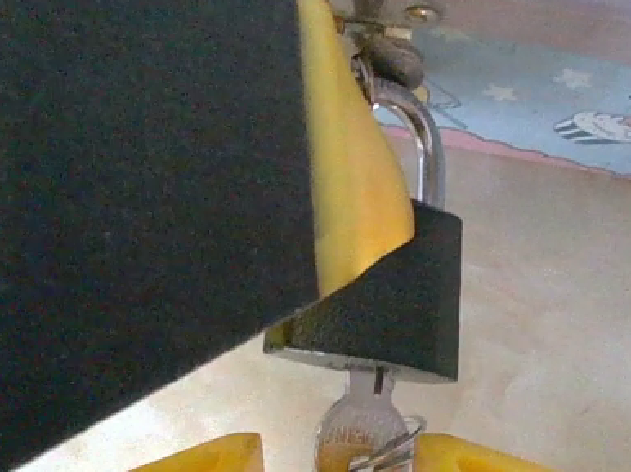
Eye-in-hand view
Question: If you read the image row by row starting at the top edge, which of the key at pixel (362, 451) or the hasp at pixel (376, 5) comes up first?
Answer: the hasp

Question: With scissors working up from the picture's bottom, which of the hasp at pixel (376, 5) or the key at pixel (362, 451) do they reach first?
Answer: the key

